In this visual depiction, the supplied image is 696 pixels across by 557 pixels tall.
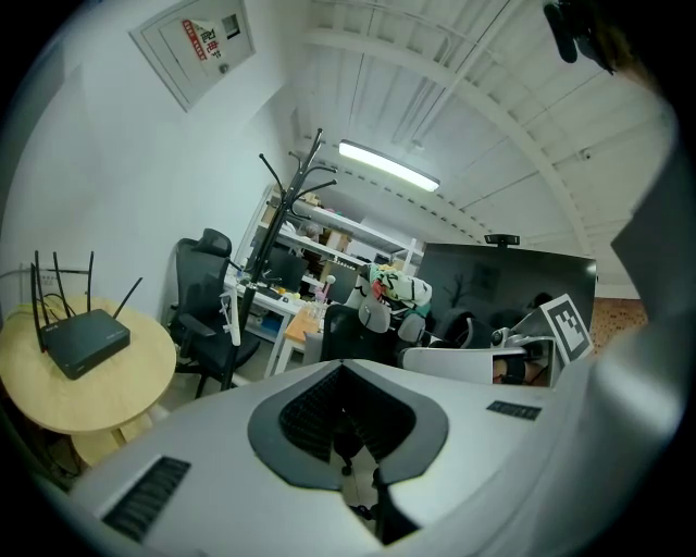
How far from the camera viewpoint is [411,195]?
257.1cm

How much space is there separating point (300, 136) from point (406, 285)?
9.042ft

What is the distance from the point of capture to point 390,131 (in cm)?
152.7

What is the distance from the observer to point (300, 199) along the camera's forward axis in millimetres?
1902

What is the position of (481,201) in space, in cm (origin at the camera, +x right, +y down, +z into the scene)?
(205.9, -108.5, 192.6)

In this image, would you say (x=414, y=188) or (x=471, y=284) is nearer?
(x=471, y=284)

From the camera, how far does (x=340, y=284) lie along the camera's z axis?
5.209ft

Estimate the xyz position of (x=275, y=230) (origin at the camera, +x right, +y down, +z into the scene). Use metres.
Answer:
(-0.302, -0.192, 0.675)

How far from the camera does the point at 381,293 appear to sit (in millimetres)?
598

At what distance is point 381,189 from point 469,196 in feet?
4.74

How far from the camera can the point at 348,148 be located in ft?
4.98

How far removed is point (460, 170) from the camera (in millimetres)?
1617

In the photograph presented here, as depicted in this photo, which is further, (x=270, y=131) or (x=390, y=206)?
(x=390, y=206)

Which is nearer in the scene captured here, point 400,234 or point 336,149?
point 336,149

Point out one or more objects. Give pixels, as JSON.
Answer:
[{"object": "rack", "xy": [275, 212]}, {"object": "hanger", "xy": [227, 314]}]

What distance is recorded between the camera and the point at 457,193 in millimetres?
2032

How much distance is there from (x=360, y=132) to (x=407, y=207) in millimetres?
1539

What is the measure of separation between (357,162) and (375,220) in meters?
1.22
